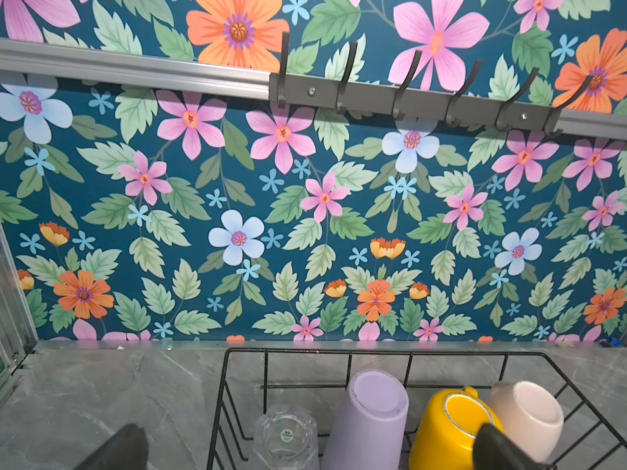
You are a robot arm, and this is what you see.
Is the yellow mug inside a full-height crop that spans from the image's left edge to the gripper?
No
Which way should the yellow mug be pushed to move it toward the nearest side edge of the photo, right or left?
Right
